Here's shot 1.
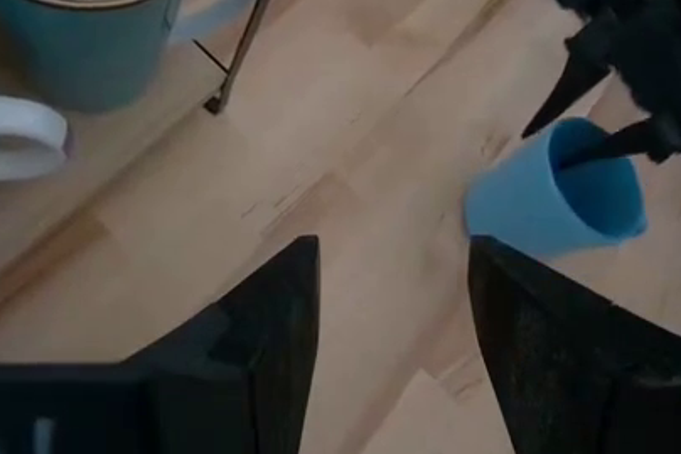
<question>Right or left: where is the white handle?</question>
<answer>left</answer>
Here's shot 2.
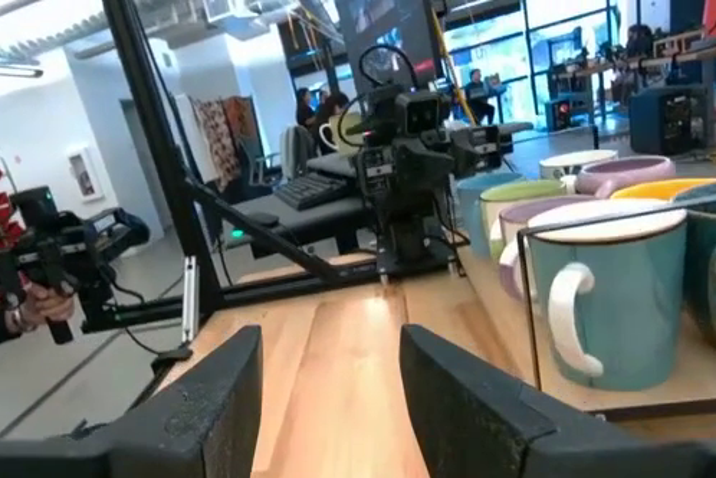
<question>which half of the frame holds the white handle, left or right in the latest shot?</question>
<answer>right</answer>
